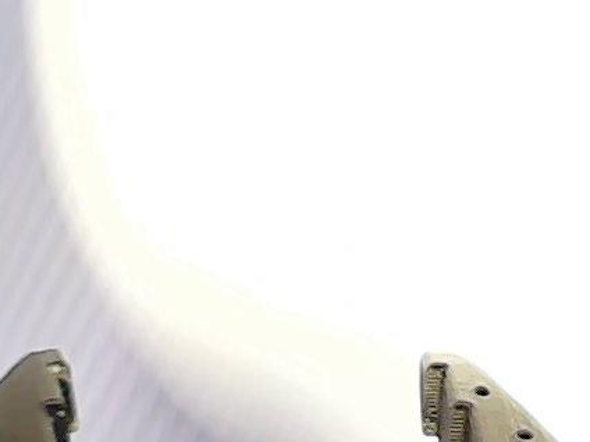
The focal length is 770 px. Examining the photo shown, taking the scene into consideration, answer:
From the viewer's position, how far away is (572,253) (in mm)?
175

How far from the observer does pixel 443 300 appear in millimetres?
194

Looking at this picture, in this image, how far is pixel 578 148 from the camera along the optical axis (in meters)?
0.169

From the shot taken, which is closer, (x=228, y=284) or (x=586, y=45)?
(x=586, y=45)

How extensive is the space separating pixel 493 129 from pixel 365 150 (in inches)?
1.37

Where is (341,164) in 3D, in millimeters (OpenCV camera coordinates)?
(12, -15, 202)

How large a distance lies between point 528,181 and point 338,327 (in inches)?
2.66

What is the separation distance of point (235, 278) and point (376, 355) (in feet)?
0.156

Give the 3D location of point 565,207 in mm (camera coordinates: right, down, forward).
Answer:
(65, -3, 174)

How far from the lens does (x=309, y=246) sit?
211 mm

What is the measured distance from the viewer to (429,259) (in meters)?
0.194

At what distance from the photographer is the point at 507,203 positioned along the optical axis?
0.594ft

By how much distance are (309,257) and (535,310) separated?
6.4cm

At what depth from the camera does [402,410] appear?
0.675 feet

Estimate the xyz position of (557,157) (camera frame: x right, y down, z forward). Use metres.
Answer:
(0.062, -0.015, 0.173)

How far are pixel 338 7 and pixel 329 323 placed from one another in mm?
86

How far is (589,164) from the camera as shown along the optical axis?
0.554ft

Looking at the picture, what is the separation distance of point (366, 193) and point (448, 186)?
0.075 ft

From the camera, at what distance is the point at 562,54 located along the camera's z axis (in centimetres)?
16.7
